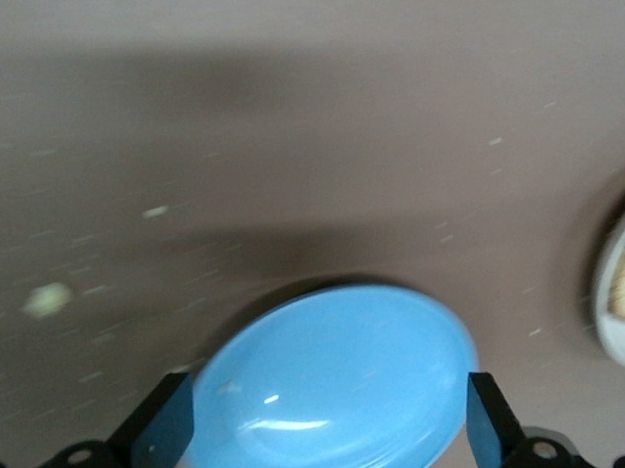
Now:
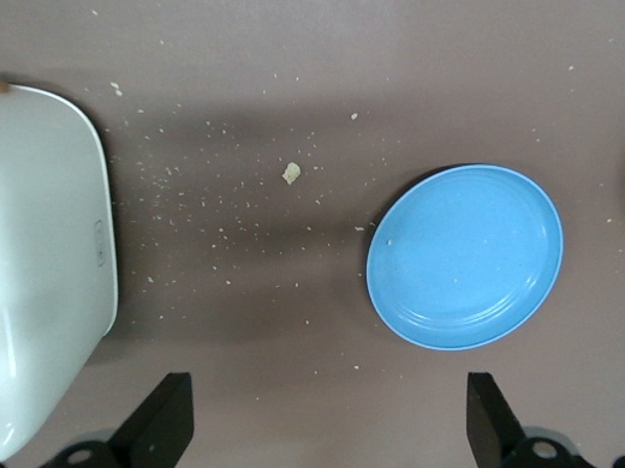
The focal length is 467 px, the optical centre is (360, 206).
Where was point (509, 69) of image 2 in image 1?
[407, 140]
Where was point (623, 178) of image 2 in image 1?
[555, 280]
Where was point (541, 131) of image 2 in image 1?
[452, 226]
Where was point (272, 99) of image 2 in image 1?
[0, 183]
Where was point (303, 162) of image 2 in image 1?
[71, 281]
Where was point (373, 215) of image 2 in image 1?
[201, 349]
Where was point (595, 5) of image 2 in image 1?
[532, 54]
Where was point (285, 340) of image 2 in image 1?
out of view
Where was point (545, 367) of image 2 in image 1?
out of view
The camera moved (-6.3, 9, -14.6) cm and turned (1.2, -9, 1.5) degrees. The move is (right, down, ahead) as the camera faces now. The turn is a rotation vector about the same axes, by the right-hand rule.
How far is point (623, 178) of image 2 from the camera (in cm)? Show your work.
In image 1: (555, 280)
Lens distortion: small
With the camera's turn undone = (555, 280) rotated by (-1.2, 9, -1.5) degrees = (651, 290)
Disparity in y = 290 - 178 = 112 px
Pixels from centre = 290 - 206 = 84 px
Depth = (focal length * move down - pixels from centre * move ahead) / disparity = (467 * 9 - 84 * (-14.6)) / 112 = (4203 - (-1226.4)) / 112 = 5429.4 / 112 = 48.5 cm
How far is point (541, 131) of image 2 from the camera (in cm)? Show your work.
In image 1: (452, 226)
Lens distortion: small
With the camera's turn undone = (452, 226) rotated by (-1.2, 9, -1.5) degrees = (532, 233)
Disparity in y = 233 - 131 = 102 px
Pixels from centre = 233 - 206 = 27 px
Depth = (focal length * move down - pixels from centre * move ahead) / disparity = (467 * 9 - 27 * (-14.6)) / 102 = (4203 - (-394.2)) / 102 = 4597.2 / 102 = 45.1 cm
